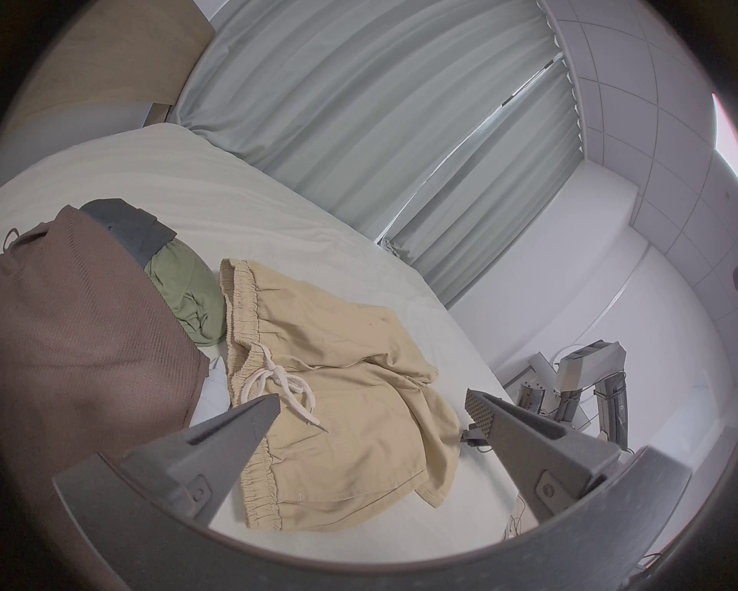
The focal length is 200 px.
Say the depth of the spot at (516, 281). Round it.
Answer:
Close to 1.9 m.
How far is the spot at (221, 236) from where the picture was taken? Round it.
Answer:
Depth: 0.3 m.
How far from the camera would you say the spot at (480, 309) is? Round it.
Answer:
I'd say 2.1 m.
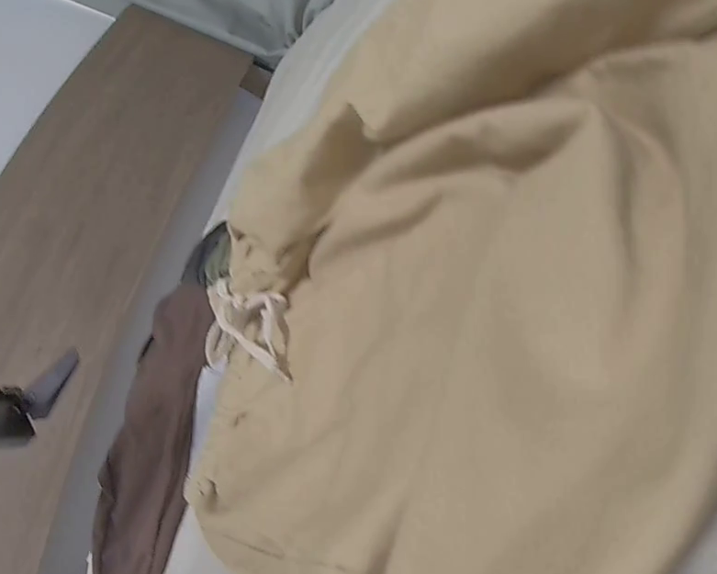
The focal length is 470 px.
Say the depth of the spot at (345, 254). Round it.
Answer:
Close to 0.3 m.
How far is the spot at (437, 37) from where the picture was taken? Round it.
Answer:
Depth: 0.2 m.
How far from the camera would you say the spot at (347, 242) is? Round it.
Answer:
I'd say 0.3 m.
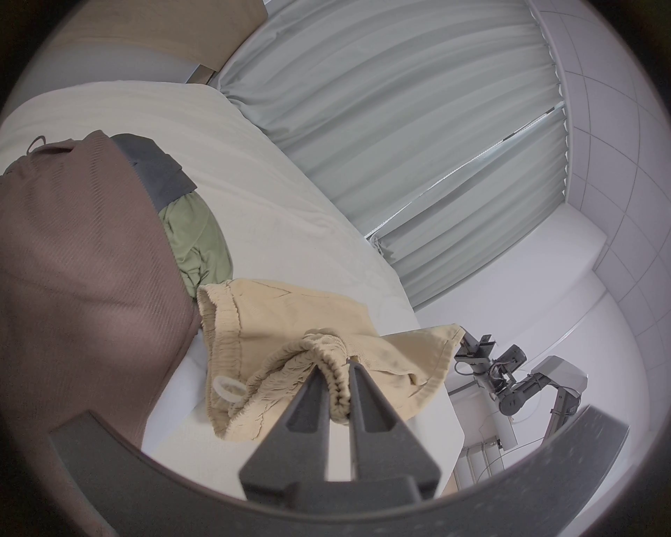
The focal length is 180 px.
Say the depth of the spot at (367, 164). Round it.
Answer:
Close to 1.0 m.
How far is the spot at (436, 272) from where the picture was taken? Round it.
Answer:
Depth: 1.8 m.
How far from the camera would you say the spot at (467, 258) is? Round it.
Answer:
I'd say 1.7 m.
